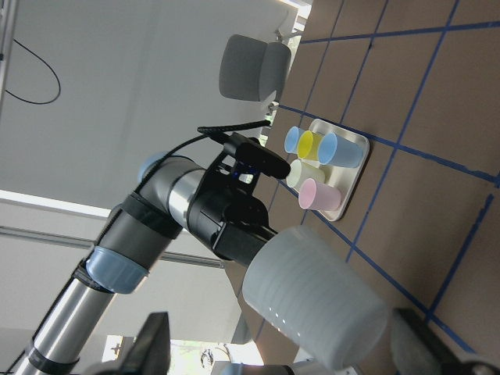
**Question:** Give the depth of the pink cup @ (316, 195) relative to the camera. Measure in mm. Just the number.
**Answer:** 853

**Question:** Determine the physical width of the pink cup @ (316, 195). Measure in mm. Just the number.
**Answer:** 64

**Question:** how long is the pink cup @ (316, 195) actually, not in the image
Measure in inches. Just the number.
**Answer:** 3.9

